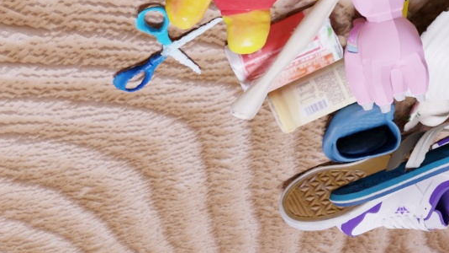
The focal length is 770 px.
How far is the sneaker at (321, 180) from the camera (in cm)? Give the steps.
Edge pixels: (282, 189), (416, 143)
Actual size across the view: about 20.3 cm
Apparent size = sqrt((416 - 282)^2 + (189 - 143)^2) = 142 px
Depth = focal length * actual size / apparent size = 770 * 20.3 / 142 = 110.1 cm
